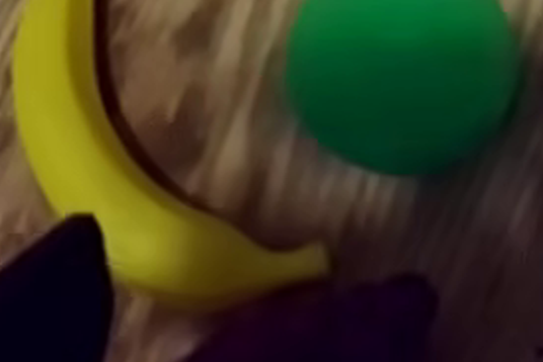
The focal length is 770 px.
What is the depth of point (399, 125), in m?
0.197
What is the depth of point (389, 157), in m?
0.203
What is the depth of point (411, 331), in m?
0.196
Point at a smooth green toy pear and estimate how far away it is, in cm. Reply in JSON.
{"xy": [401, 68], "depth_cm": 19.4}
